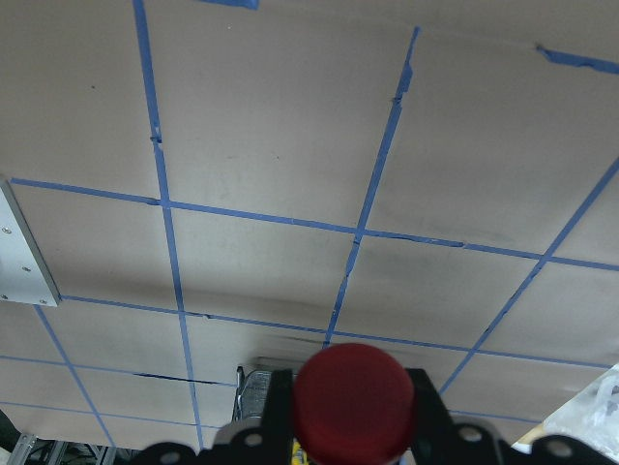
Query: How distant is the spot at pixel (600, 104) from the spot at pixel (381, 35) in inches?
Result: 9 inches
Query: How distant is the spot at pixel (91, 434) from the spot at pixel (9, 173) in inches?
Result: 35 inches
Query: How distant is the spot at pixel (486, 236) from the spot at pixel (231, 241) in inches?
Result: 13 inches
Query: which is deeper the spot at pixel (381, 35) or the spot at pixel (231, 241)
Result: the spot at pixel (231, 241)
